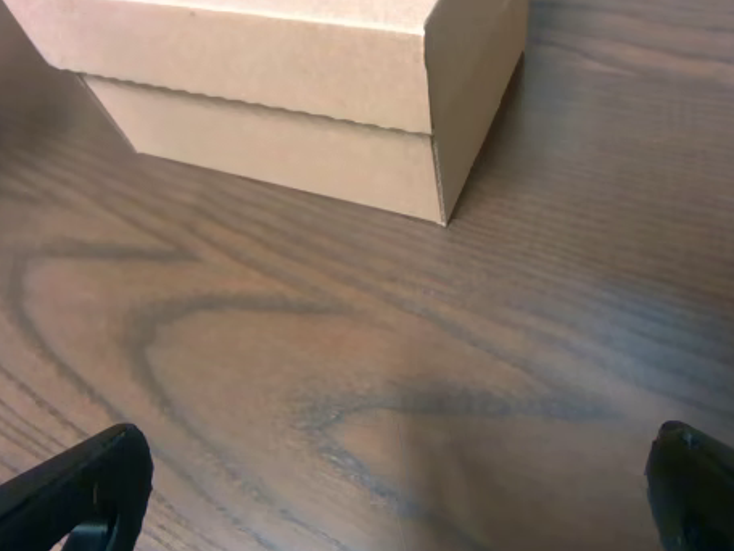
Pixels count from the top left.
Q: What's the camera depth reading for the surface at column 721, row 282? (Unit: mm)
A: It's about 198 millimeters away.
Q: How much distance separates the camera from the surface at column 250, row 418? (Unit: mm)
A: Somewhere near 209 millimeters.
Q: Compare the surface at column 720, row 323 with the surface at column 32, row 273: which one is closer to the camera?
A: Going with the surface at column 720, row 323.
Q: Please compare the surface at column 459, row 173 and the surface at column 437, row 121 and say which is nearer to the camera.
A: The surface at column 437, row 121 is closer.
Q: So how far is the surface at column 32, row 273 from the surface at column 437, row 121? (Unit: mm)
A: The distance is about 222 millimeters.
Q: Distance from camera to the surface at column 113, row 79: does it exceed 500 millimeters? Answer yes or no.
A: No.
